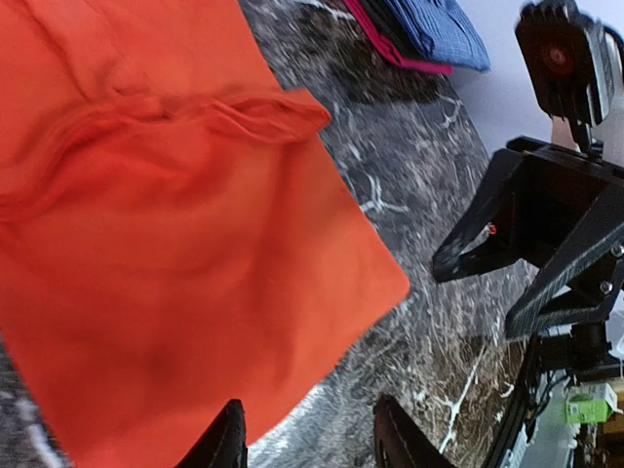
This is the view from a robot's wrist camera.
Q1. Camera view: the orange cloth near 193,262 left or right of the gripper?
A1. Left

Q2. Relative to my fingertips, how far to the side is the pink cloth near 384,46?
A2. 3.8 inches to the right

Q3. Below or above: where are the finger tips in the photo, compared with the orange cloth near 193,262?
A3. Below

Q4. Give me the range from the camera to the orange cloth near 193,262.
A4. 6.2 inches

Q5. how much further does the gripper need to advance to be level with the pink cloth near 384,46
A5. 14.6 inches

